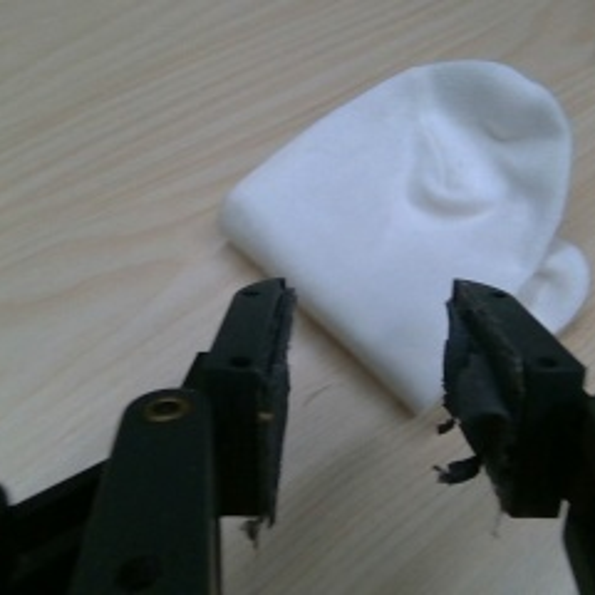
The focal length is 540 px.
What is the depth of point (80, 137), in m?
0.192
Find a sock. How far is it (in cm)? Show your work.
Position in the image: (407, 199)
Opposite edges: (303, 306), (569, 146)
Apparent size = sqrt((569 - 303)^2 + (306 - 146)^2) = 310 px
True size: about 9.4 cm
Distance = focal length * true size / apparent size = 540 * 9.4 / 310 = 16.4 cm
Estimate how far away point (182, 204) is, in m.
0.177
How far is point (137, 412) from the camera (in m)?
0.070
